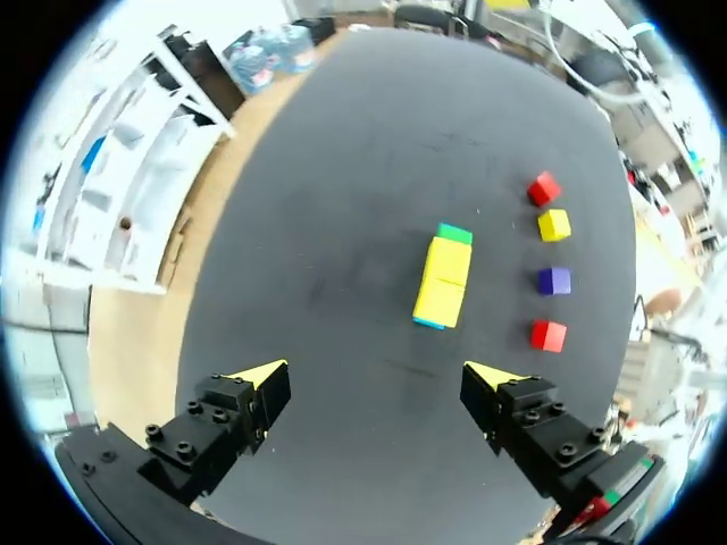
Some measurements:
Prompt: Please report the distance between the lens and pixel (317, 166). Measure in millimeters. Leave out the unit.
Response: 283

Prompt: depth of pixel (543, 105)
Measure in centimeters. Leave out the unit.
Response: 28.4

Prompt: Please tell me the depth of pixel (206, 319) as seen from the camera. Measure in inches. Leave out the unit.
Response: 10.4

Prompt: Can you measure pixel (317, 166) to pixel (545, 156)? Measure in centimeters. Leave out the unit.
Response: 34.5

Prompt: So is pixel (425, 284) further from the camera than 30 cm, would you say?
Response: No.

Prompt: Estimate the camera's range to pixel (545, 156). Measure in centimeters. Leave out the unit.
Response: 26.6

